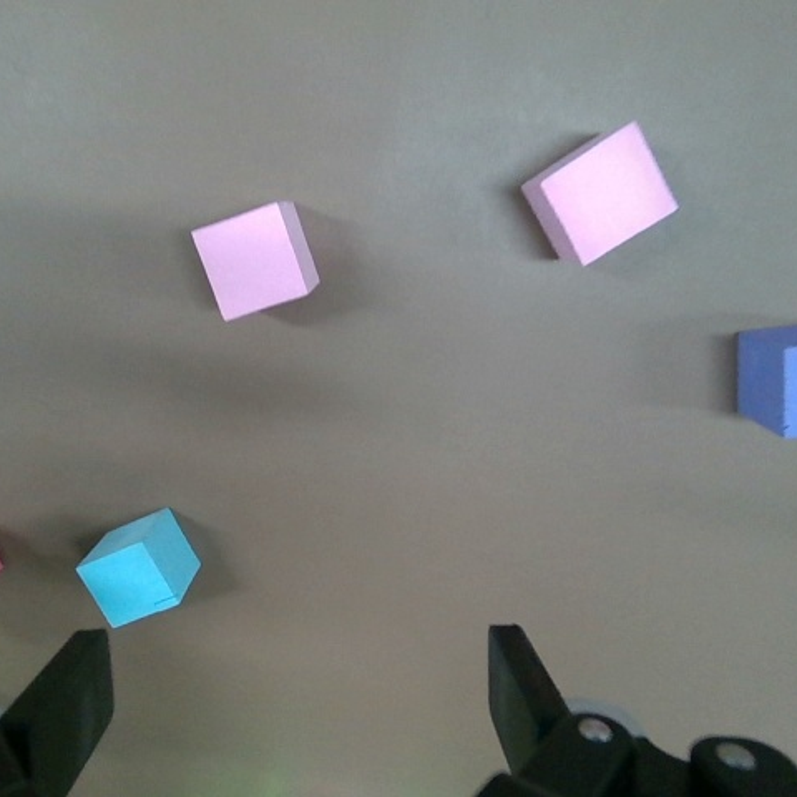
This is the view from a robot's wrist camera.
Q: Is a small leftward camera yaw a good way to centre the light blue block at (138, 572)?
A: yes
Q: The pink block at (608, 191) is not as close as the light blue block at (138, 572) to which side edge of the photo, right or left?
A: left
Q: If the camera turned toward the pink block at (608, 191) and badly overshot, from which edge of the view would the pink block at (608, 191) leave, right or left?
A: left
